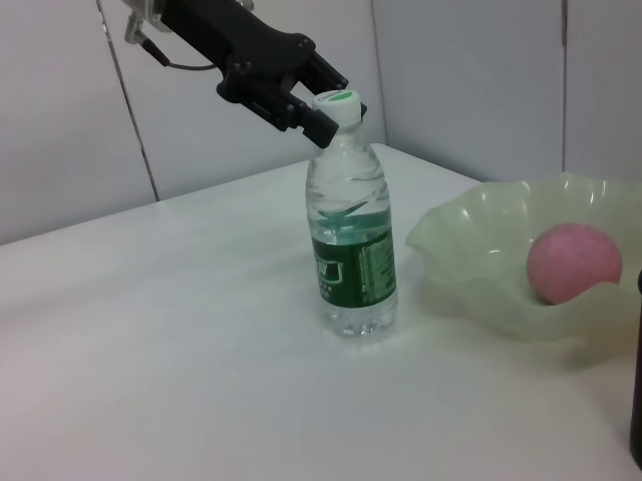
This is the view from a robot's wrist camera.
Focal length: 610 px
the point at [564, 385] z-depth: 39.3 centimetres.
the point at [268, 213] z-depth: 74.1 centimetres.
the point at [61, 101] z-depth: 76.3 centimetres.
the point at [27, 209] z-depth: 78.7 centimetres.
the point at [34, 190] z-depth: 78.4 centimetres.
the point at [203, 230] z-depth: 72.1 centimetres.
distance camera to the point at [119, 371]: 48.3 centimetres.
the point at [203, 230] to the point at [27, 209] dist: 24.8 centimetres.
